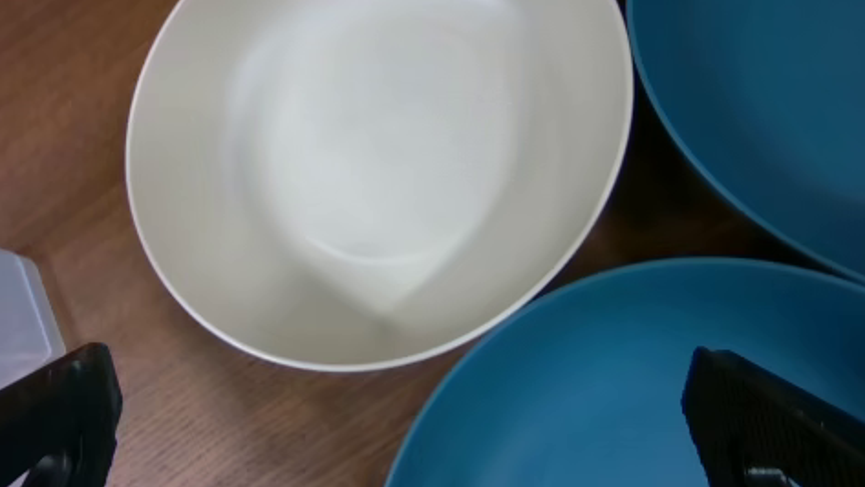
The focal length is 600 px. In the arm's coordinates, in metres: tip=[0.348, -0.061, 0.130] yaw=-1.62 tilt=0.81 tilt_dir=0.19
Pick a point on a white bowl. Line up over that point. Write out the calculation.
White bowl: pixel (383, 97)
Going straight down, the gripper lands at: (499, 375)
Gap right in the image: about -0.053 m
Gap up in the image: about 0.122 m
Image right, in the arm's axes = (cos(yaw), sin(yaw)) = (cos(-1.62), sin(-1.62)) = (-0.049, -0.999)
Image up, in the arm's axes = (-sin(yaw), cos(yaw)) = (0.999, -0.049)
Move = gap right * image right + gap up * image up = -0.053 * (-0.049, -0.999) + 0.122 * (0.999, -0.049) = (0.124, 0.047) m
Target = tip + move = (0.348, -0.061) + (0.124, 0.047) = (0.472, -0.014) m
Distance to move = sqrt(0.124^2 + 0.047^2) = 0.133 m
Lined up before moving (within 0.02 m)? 0.133 >= 0.02, so no
